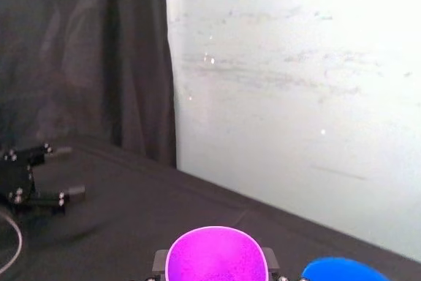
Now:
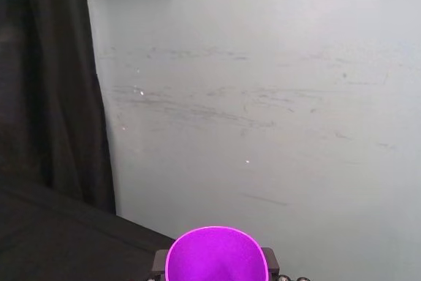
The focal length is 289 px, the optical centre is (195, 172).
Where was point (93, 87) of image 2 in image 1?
[164, 54]
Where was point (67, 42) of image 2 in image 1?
[143, 8]
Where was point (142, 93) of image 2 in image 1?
[213, 61]
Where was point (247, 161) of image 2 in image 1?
[323, 131]
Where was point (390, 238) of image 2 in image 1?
out of view
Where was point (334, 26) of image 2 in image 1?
out of view
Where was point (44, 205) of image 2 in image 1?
[122, 163]
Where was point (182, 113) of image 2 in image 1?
[254, 81]
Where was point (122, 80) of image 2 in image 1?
[193, 47]
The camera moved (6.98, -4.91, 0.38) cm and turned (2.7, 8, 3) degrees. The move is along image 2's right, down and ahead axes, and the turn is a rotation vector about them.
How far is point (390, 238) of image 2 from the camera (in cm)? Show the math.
In image 1: out of view, so can't triangulate
Depth by eye ≈ 57.8 cm
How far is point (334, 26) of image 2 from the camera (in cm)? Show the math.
In image 1: out of view, so can't triangulate
Depth by eye ≈ 51.0 cm
